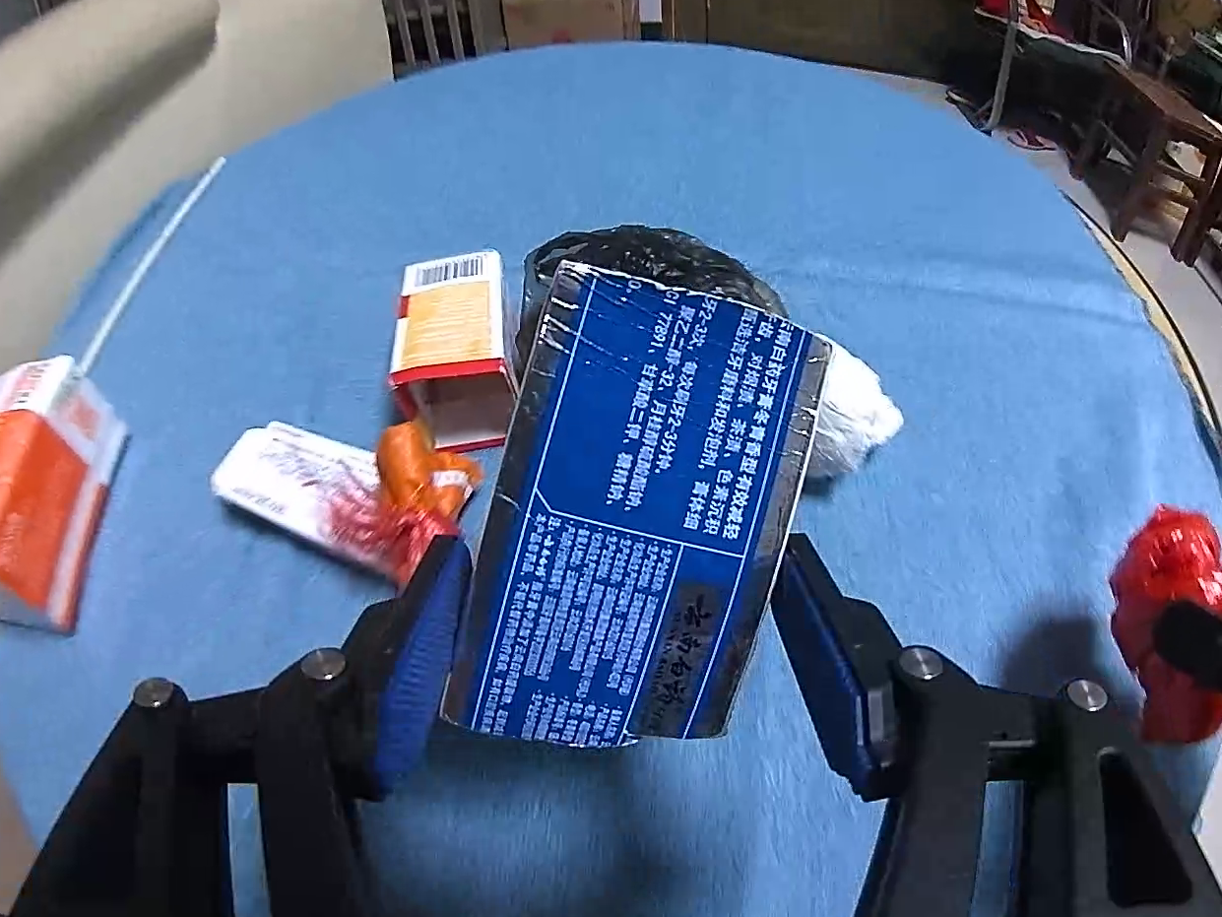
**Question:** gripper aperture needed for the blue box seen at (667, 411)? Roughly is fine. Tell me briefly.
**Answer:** 52 millimetres or so.

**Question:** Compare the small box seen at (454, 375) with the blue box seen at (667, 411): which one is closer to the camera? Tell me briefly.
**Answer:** Going with the blue box.

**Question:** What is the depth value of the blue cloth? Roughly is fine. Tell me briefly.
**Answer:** I'd say 145 millimetres.

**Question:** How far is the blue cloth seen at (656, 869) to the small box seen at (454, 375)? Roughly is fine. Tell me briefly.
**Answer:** That's roughly 190 millimetres.

